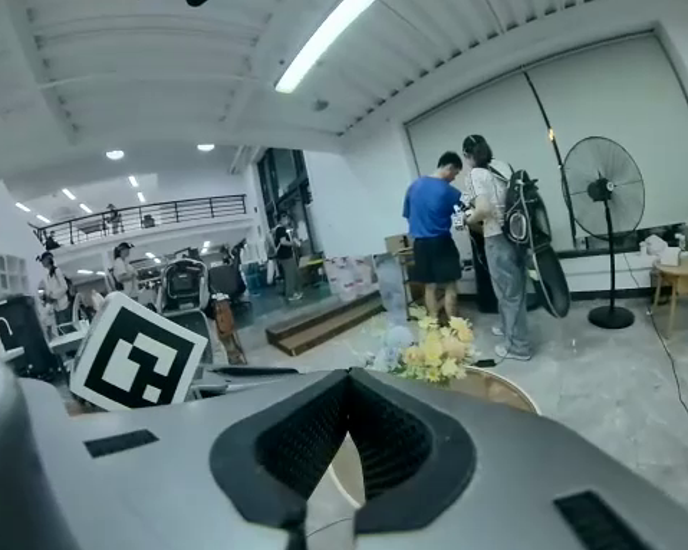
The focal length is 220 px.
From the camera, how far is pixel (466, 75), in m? 1.65 metres
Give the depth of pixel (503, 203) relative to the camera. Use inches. 44 inches
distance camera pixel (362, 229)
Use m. 3.51 metres
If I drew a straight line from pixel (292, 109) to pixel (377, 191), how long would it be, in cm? 164 centimetres
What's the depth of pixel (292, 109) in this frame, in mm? 2260 millimetres
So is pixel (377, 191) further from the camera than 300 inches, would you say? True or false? false
